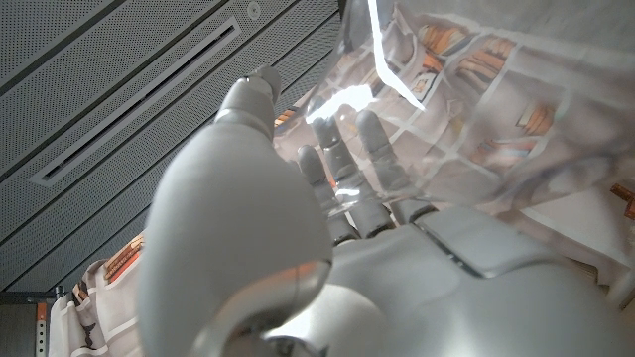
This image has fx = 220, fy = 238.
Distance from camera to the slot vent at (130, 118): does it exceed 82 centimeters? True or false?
True
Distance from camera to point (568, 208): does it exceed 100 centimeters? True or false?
False
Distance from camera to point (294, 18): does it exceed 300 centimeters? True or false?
False
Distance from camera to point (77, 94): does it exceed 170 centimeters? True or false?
False
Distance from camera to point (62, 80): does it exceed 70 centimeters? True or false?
True
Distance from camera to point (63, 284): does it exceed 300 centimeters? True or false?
False
